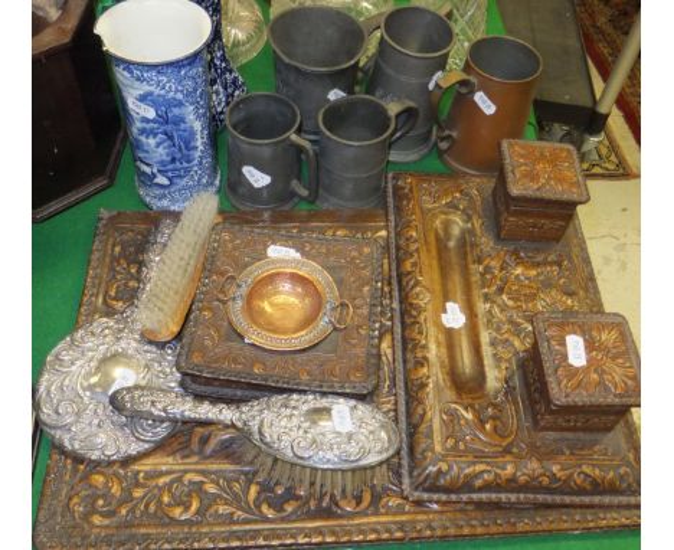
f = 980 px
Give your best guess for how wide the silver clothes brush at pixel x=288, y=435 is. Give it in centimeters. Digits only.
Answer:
7.0
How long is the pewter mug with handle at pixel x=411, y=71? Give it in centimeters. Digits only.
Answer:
16.1
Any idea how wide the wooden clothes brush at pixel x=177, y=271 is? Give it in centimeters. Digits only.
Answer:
3.8
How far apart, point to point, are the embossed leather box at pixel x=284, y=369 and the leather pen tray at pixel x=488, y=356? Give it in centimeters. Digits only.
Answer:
18.5
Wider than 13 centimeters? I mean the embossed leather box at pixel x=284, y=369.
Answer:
yes
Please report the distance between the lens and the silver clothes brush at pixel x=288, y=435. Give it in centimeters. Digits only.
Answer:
76.2
